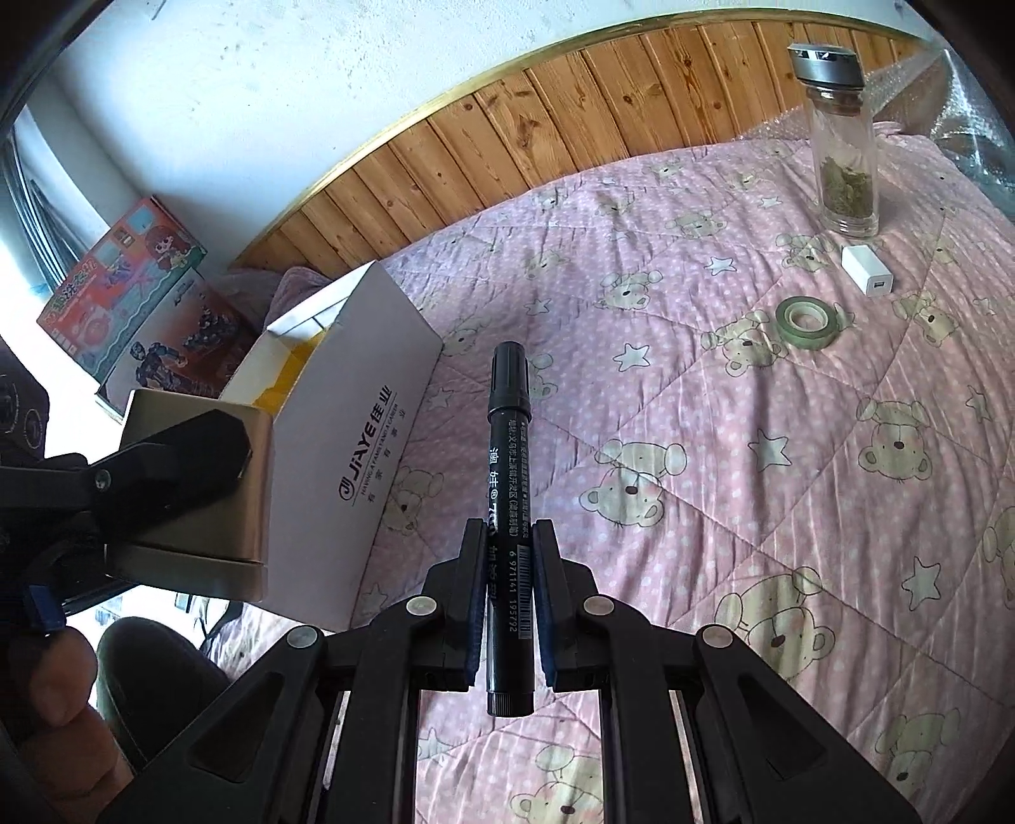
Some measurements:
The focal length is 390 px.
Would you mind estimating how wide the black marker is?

13 mm or so.

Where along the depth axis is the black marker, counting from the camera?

Estimated at 122 mm.

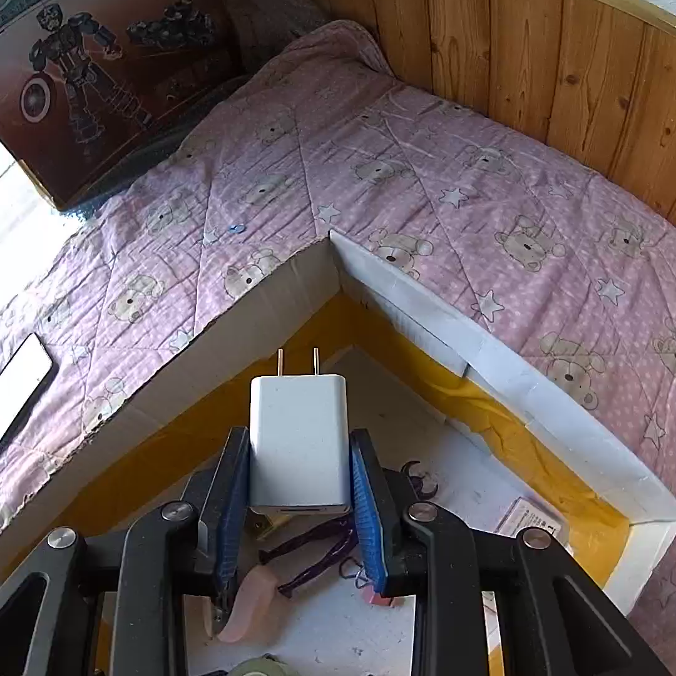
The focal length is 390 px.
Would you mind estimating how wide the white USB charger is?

31 mm or so.

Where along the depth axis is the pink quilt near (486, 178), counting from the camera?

Estimated at 348 mm.

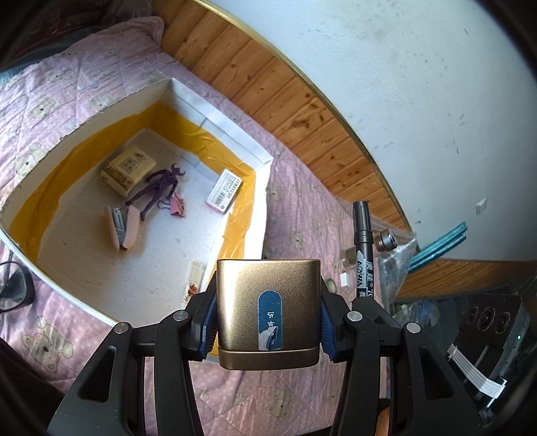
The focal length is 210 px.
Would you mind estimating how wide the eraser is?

40 mm or so.

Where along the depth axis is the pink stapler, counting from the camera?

Estimated at 209 mm.

